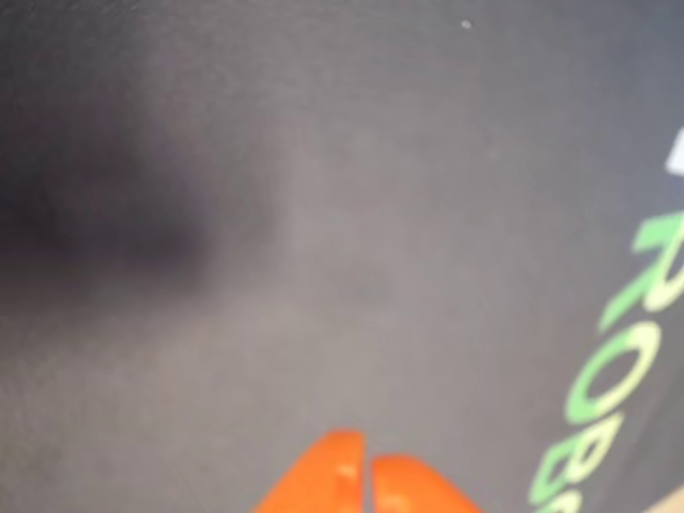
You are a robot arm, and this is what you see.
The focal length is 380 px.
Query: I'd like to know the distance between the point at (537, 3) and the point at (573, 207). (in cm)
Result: About 14.8 centimetres, straight-line.
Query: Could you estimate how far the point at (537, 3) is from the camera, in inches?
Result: I'd estimate 9.0 inches.
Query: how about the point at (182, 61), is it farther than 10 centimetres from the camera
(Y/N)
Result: Y.
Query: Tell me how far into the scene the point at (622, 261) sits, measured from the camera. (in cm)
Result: Roughly 36.1 centimetres from the viewpoint.
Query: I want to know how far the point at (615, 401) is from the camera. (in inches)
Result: It's 18.4 inches away.
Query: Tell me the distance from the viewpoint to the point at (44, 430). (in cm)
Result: About 18.6 centimetres from the camera.
